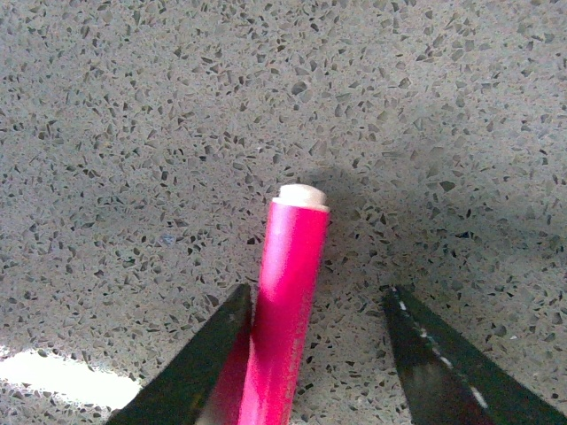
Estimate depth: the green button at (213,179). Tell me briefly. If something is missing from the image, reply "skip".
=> skip
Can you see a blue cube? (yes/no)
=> no
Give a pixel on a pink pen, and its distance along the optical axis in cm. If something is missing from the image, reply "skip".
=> (283,310), 8.7 centimeters
